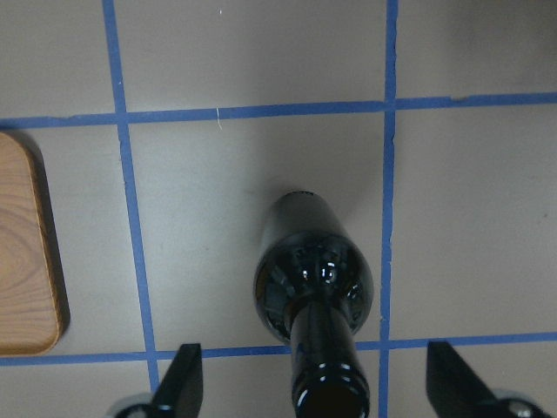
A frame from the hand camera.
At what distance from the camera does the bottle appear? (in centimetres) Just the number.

21.0

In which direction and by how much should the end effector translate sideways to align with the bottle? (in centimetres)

right: 0.5

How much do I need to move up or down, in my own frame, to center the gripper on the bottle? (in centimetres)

up: 1.2

